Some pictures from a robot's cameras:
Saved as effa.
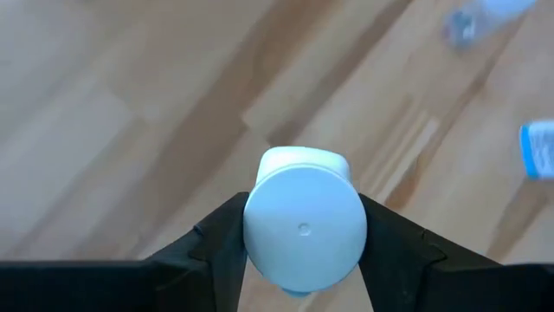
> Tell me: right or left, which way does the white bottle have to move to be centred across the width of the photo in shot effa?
left
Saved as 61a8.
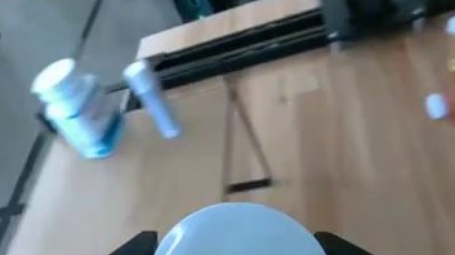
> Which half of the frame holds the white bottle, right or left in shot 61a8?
left
